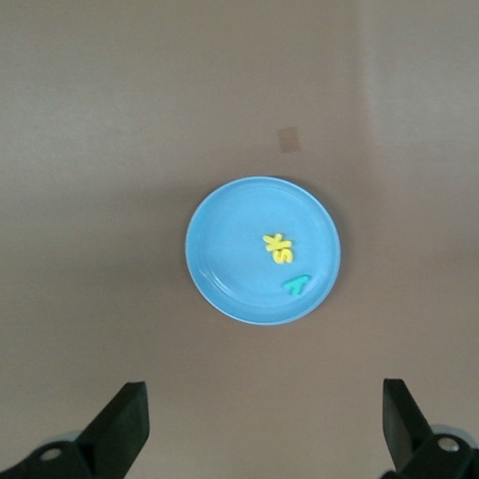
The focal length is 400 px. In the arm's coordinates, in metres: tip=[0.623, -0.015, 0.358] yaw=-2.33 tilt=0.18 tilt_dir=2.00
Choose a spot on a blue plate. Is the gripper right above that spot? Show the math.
Blue plate: at (230, 255)
Where the gripper would land: (303, 214)
Gap right in the image ≈ -0.098 m
Gap up in the image ≈ -0.058 m
Image right, in the arm's axes = (cos(yaw), sin(yaw)) = (cos(-2.33), sin(-2.33)) = (-0.688, -0.725)
Image up, in the arm's axes = (-sin(yaw), cos(yaw)) = (0.725, -0.688)
Move = gap right × image right + gap up × image up = -0.098 × (-0.688, -0.725) + (-0.058) × (0.725, -0.688) = (0.025, 0.111) m
Goal = tip + move = (0.623, -0.015) + (0.025, 0.111) = (0.648, 0.096) m
Length of the move = √(0.025² + 0.111²) = 0.114 m
Lined up (within 0.02 m)? 0.114 ≥ 0.02, so no
